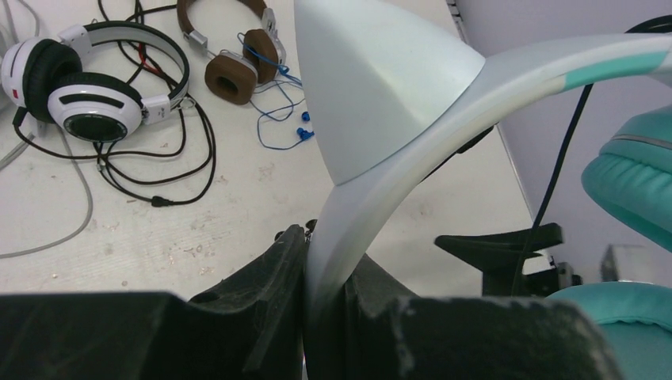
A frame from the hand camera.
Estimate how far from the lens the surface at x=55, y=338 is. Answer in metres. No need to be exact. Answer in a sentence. The distance from the camera to the surface at x=55, y=338 is 0.03 m.
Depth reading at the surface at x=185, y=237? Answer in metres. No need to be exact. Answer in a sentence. The range from the camera to the surface at x=185, y=237 is 0.48 m.
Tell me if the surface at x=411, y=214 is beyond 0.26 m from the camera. Yep.
